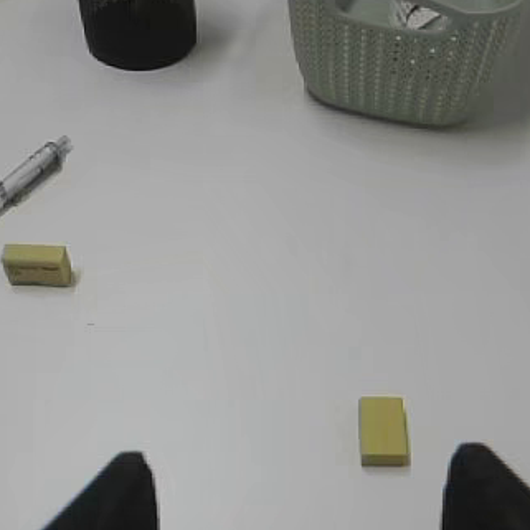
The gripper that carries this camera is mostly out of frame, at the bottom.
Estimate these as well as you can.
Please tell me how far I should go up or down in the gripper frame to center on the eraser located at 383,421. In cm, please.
Move the gripper 11.8 cm down.

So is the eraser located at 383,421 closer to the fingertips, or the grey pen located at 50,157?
The eraser — that one's closer.

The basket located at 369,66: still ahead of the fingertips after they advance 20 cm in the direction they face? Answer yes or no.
yes

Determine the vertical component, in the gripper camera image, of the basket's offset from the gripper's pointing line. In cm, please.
Just 2.1 cm up.

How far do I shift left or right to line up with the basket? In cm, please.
I'd say 4.7 cm right.

